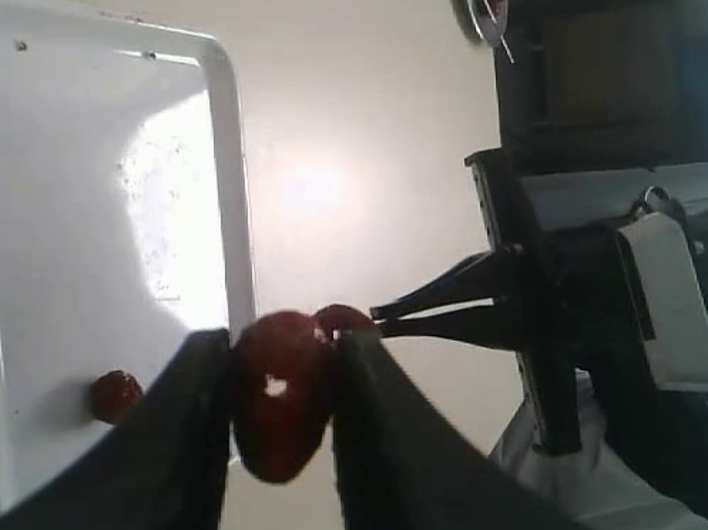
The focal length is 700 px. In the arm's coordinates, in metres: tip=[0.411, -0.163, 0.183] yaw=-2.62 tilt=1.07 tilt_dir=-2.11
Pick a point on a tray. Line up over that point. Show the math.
Tray: at (99, 177)
Spot straight below the gripper: left of the image
Offset right in the image ≈ 0.141 m
Offset up in the image ≈ 0.059 m
Image right, in the arm's axes = (cos(yaw), sin(yaw)) = (cos(-2.62), sin(-2.62)) = (-0.867, -0.498)
Image up, in the arm's axes = (-sin(yaw), cos(yaw)) = (0.498, -0.867)
Move = offset right × image right + offset up × image up = 0.141 × (-0.867, -0.498) + 0.059 × (0.498, -0.867) = (-0.093, -0.121) m
Goal = tip + move = (0.411, -0.163) + (-0.093, -0.121) = (0.318, -0.284) m
Length of the move = √((-0.093)² + (-0.121)²) = 0.153 m
Lined up already (within 0.02 m)? 0.153 ≥ 0.02, so no
